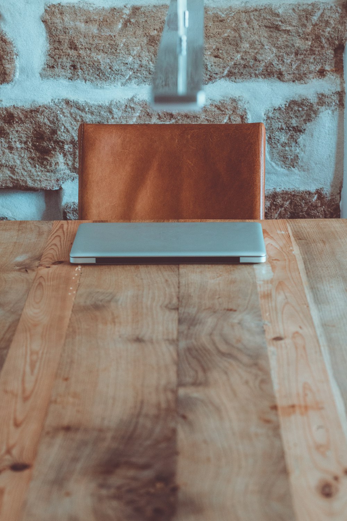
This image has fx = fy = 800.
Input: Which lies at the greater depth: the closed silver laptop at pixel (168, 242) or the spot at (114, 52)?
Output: The spot at (114, 52)
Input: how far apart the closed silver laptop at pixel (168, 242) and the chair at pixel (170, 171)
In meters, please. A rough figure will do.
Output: 0.4 m
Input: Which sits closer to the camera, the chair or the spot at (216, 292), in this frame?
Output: The spot at (216, 292)
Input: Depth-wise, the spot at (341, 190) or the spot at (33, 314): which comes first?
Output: The spot at (33, 314)
